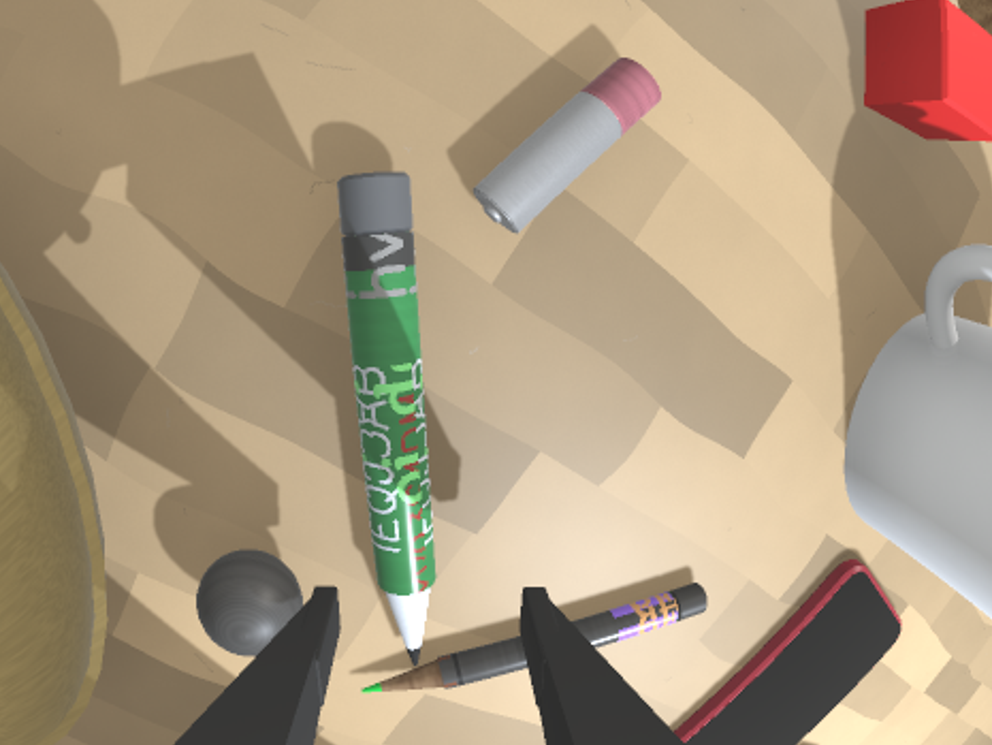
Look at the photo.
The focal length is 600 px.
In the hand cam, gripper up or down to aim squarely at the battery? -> Up.
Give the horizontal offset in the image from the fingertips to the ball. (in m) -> 0.043 m left.
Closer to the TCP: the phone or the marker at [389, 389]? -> The marker.
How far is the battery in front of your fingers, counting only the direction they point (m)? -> Approx. 0.008 m.
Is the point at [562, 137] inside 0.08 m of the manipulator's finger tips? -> No.
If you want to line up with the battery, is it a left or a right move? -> Right.
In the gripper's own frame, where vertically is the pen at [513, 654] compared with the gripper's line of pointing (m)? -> 0.031 m down.
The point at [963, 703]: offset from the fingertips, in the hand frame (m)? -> 0.371 m right, then 0.175 m down, then 0.090 m forward.
